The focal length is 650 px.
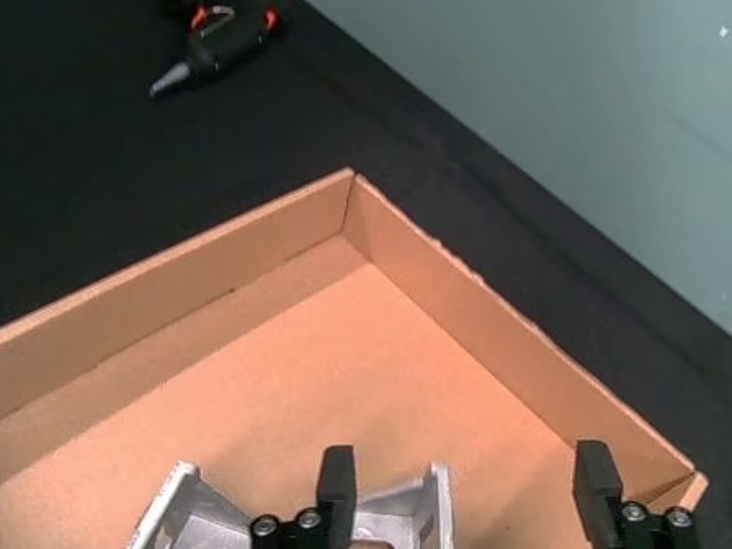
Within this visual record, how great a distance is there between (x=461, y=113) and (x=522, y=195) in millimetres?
434

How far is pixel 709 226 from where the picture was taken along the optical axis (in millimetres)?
601

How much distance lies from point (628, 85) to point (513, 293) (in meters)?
0.38

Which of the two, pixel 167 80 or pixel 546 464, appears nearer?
pixel 546 464

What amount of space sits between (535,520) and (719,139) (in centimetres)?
45.5

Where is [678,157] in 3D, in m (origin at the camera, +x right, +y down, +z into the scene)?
(0.302, -0.113, 0.595)

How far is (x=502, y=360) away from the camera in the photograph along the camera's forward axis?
28.4 cm

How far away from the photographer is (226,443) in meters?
0.25

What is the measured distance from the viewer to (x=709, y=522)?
26.8 cm

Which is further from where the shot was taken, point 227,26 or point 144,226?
point 227,26

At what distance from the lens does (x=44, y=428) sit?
23.9cm

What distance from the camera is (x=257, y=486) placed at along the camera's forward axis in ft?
0.79

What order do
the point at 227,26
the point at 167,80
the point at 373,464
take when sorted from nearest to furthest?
the point at 373,464 → the point at 167,80 → the point at 227,26

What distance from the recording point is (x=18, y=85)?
35.4 cm

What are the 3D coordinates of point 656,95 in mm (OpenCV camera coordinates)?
(275, -170, 585)

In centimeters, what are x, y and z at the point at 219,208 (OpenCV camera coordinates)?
(-7.2, -3.3, 32.7)

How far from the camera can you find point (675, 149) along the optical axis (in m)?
0.59

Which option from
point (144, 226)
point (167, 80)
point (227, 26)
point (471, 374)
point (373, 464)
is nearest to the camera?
point (373, 464)

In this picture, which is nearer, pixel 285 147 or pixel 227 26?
pixel 285 147

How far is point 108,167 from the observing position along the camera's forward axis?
0.33 meters

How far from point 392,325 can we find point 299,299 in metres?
0.04

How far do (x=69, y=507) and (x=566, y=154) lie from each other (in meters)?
0.60

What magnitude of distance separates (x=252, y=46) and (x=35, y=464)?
275 millimetres
